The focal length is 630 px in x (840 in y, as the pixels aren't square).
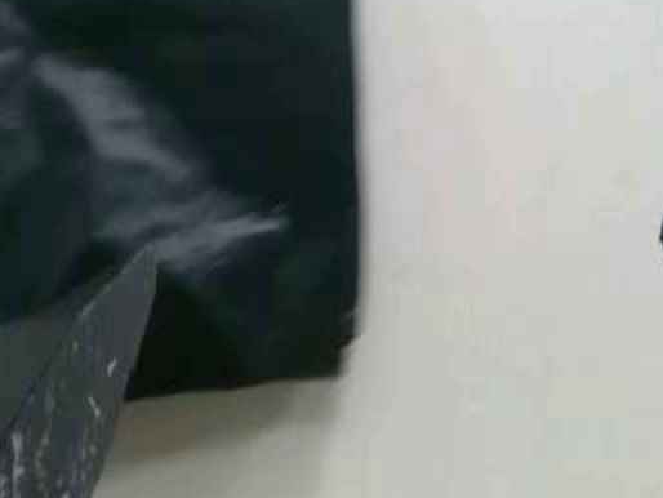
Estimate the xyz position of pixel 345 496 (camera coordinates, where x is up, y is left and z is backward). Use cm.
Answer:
(-12.9, -1.0, -44.7)

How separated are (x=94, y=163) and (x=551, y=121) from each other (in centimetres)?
28.0

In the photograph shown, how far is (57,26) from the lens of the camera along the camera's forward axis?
34.8 cm

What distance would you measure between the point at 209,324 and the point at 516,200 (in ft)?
0.67

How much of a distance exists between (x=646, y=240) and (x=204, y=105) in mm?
296

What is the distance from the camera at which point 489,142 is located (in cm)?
39.9

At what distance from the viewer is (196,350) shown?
36.5 cm

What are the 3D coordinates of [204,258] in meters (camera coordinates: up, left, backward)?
(-0.004, 0.072, -0.358)

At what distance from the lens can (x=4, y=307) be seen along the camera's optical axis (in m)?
0.35

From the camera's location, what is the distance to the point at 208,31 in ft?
1.16

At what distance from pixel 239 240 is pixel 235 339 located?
0.04 m

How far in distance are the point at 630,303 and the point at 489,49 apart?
0.16 m

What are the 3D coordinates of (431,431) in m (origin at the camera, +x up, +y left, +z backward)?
(-0.094, -0.070, -0.437)

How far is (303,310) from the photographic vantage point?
1.231ft

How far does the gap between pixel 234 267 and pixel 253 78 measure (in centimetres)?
8.3

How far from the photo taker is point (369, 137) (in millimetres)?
399

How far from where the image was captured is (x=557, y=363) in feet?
1.40

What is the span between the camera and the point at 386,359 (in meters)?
0.43
